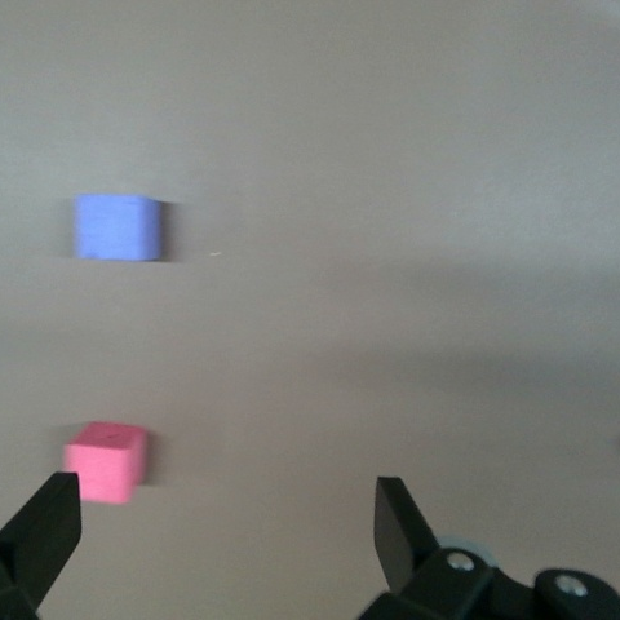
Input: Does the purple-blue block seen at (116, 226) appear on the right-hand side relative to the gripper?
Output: No.
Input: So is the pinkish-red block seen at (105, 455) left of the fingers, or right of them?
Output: Left, judging by the image.
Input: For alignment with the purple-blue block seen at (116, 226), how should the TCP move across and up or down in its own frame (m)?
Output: Shift 0.12 m to the left and 0.12 m up.
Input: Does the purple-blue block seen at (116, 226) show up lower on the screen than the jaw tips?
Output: No.
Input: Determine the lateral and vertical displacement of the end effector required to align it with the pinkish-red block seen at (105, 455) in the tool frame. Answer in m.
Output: To line the gripper up with the pinkish-red block seen at (105, 455) in its own frame, it should move 0.14 m to the left and 0.10 m down.
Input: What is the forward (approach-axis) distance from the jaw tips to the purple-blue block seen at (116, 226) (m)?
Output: I'd say 0.30 m.
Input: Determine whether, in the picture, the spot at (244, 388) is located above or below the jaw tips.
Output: In the picture, the spot at (244, 388) is above the jaw tips.
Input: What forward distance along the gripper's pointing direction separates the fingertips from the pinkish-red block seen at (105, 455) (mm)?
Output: About 319 mm, forward only.
